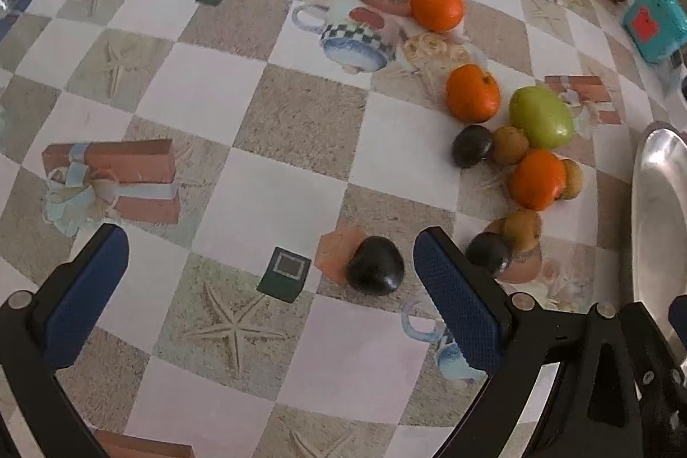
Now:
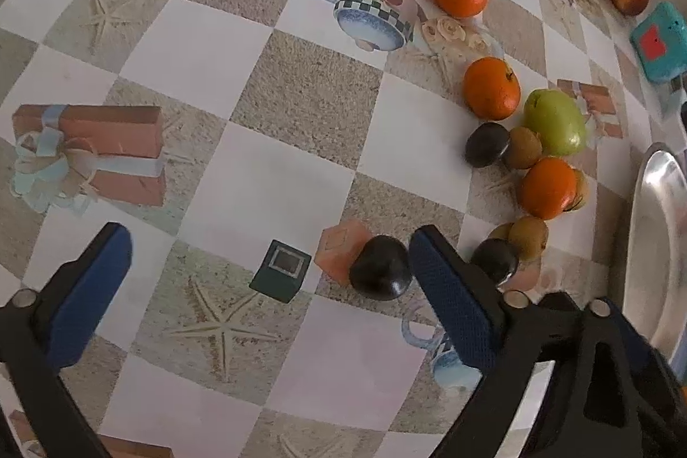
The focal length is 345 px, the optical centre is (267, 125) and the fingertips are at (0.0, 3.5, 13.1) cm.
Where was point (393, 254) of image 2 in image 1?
[384, 252]
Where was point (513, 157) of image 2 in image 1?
[499, 155]
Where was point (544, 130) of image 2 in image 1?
[529, 126]
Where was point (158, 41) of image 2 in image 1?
[166, 82]
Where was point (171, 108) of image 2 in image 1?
[181, 139]
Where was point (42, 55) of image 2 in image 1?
[64, 99]
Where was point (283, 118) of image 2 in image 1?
[279, 140]
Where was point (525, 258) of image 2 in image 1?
[519, 248]
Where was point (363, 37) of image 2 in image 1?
[348, 62]
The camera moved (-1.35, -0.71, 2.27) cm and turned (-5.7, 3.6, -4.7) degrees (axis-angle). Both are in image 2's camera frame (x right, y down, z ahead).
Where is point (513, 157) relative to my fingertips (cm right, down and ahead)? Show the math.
Match in image 1: (499, 155)
Lens distortion: too large to triangulate
Depth ≈ 15.8 cm
Right of the camera ≈ 13.8 cm
Down from the camera ≈ 1.8 cm
Offset = (right, down, depth) − fingertips = (13.8, 1.8, 15.8) − (0.0, 3.5, 13.1) = (13.8, -1.7, 2.7) cm
Between the fingers? no
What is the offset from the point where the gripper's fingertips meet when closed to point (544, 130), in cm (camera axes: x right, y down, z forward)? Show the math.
Match in image 1: (529, 126)
Lens distortion: too large to triangulate
Depth ≈ 15.5 cm
Right of the camera ≈ 16.3 cm
Down from the camera ≈ 0.3 cm
Offset = (right, down, depth) − fingertips = (16.3, 0.3, 15.5) − (0.0, 3.5, 13.1) = (16.3, -3.2, 2.4) cm
Between the fingers? no
